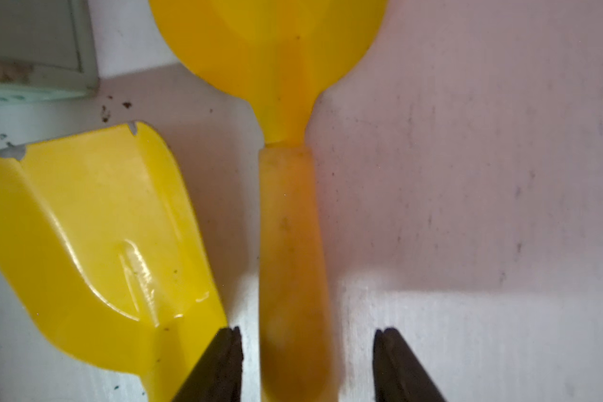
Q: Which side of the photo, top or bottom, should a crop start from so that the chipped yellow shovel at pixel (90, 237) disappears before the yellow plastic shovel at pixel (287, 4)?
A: bottom
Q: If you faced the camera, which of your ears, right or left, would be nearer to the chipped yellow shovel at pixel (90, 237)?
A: right
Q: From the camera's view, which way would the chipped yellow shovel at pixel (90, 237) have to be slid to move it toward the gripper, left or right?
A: right
